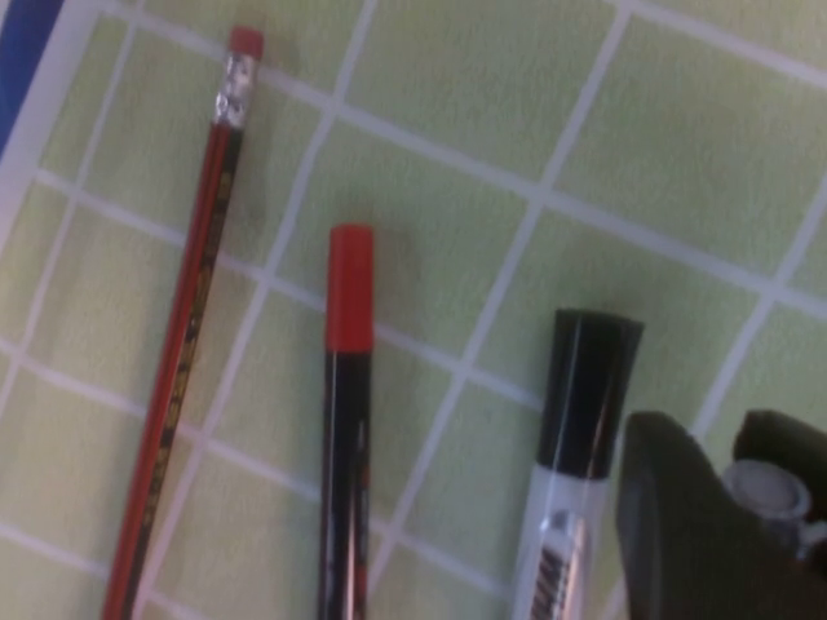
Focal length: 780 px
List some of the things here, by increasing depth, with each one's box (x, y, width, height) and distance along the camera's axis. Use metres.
- red and black pencil: [317, 225, 56, 395]; 0.164 m
- red and black pencil: [101, 27, 163, 593]; 0.168 m

